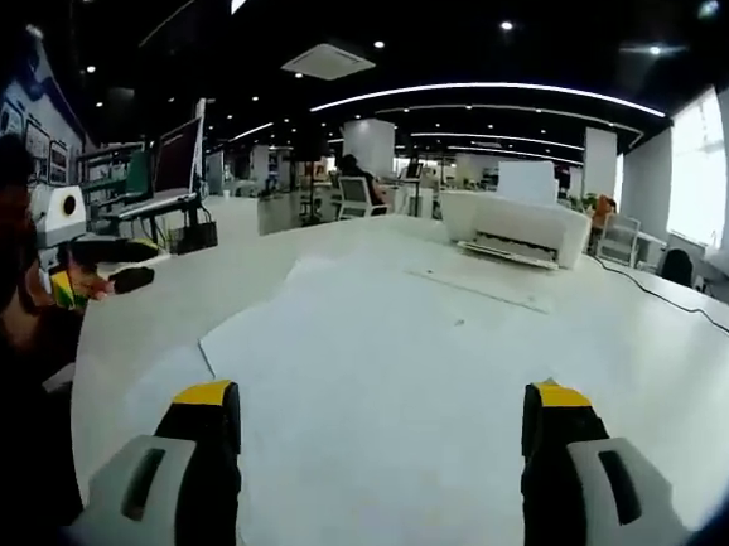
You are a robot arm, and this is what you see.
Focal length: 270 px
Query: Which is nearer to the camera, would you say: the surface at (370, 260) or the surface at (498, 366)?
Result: the surface at (498, 366)
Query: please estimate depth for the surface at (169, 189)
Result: approx. 27 in
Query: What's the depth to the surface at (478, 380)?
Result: approx. 9 in
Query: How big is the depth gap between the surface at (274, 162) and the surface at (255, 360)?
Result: approx. 190 in
